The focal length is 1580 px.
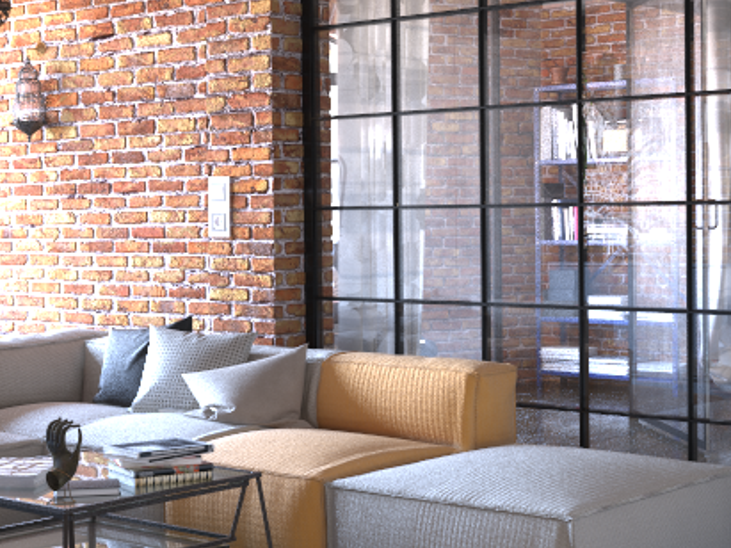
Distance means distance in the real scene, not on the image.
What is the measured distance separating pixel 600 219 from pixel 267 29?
5.41 feet

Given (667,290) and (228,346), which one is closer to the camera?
(667,290)

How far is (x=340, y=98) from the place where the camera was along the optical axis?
650 cm

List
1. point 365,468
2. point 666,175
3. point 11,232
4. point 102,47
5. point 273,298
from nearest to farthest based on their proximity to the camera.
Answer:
point 365,468
point 666,175
point 273,298
point 102,47
point 11,232

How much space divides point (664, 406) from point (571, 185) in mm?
862

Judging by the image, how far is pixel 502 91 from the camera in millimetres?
5998

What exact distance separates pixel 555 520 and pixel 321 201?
2518mm

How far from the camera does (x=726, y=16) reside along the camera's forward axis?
17.8ft

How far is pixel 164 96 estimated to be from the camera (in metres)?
6.87

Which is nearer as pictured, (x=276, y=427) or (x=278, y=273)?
(x=276, y=427)

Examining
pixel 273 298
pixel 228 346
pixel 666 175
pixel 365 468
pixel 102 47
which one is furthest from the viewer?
pixel 102 47

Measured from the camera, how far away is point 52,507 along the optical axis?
4.11m

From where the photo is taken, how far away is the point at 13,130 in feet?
24.7

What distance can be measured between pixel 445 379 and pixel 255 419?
0.71 meters

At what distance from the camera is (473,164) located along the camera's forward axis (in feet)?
20.0

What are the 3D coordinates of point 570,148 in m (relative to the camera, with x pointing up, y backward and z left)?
(0.46, -5.82, -0.74)

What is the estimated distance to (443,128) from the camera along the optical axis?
6.17 meters

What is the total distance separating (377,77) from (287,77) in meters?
0.41

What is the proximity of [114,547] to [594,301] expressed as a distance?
207 centimetres

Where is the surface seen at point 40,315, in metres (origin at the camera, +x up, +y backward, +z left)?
(-0.20, -7.46, 1.56)

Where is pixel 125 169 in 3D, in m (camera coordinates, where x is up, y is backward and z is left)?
(0.47, -7.04, 1.08)

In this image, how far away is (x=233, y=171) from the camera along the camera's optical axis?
21.7 feet

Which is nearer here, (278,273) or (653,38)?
(653,38)
